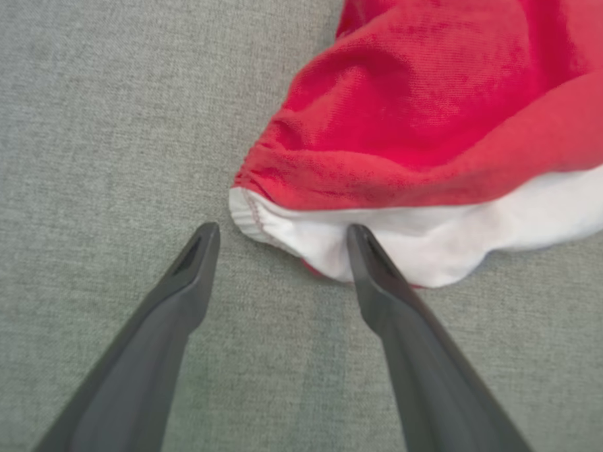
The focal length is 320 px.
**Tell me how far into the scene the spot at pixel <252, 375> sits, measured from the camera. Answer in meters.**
0.108

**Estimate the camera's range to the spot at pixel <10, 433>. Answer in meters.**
0.087

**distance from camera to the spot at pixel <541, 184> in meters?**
0.105

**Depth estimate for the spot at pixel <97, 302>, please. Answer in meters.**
0.098

